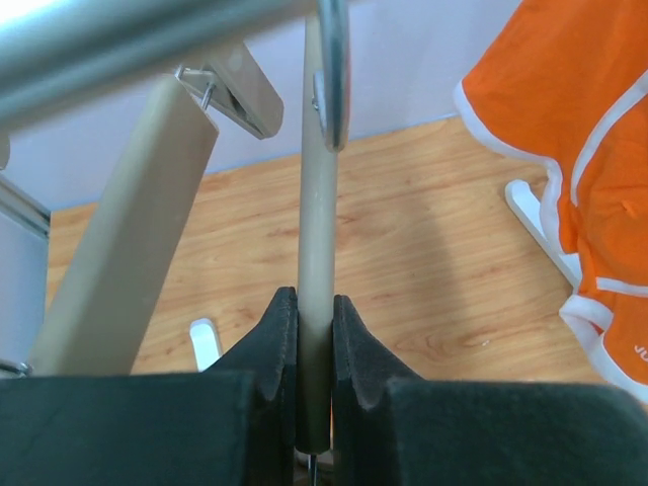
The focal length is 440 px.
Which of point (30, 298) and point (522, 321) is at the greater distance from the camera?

It would be point (30, 298).

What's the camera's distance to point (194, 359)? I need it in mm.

Its depth is about 570 mm.

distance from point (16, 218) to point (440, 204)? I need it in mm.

roughly 632 mm

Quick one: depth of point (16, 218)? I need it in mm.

Looks like 651 mm.

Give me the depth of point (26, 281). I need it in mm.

I'd estimate 639 mm.

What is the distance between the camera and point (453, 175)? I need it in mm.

Looks like 651 mm.

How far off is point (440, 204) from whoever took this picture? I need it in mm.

Looks like 633 mm.

